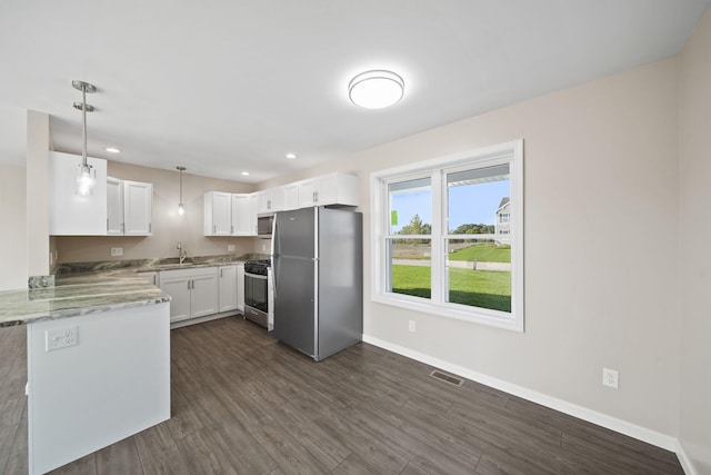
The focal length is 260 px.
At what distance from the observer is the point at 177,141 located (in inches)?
123

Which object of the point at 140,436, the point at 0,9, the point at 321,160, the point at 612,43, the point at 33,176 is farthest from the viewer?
the point at 321,160

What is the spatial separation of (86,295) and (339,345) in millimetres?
2368

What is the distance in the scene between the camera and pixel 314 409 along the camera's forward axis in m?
2.14

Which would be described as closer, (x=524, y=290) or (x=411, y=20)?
(x=411, y=20)

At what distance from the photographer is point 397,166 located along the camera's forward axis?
3.13 m

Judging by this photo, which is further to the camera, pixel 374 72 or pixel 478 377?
pixel 478 377

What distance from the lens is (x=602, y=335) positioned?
1922 millimetres

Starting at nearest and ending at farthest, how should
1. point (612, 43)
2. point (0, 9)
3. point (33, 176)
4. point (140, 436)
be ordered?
point (0, 9) < point (612, 43) < point (140, 436) < point (33, 176)

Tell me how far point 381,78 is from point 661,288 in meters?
2.33

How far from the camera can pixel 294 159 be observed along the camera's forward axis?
152 inches

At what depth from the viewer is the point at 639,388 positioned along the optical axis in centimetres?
180

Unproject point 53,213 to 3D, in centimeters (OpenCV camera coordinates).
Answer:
(-275, -22, 240)

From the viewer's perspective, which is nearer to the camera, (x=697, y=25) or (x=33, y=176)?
(x=697, y=25)

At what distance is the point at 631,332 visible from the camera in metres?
1.82

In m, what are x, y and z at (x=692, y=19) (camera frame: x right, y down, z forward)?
(1.80, -1.16, 1.40)

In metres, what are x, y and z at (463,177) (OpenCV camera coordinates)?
(1.15, -0.64, 2.79)

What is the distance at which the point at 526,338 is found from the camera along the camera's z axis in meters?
2.25

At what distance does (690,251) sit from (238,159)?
4.53m

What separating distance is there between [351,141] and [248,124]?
1.15 m

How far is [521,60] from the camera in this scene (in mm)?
1721

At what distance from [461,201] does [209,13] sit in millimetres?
2496

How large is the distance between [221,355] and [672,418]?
12.8 ft
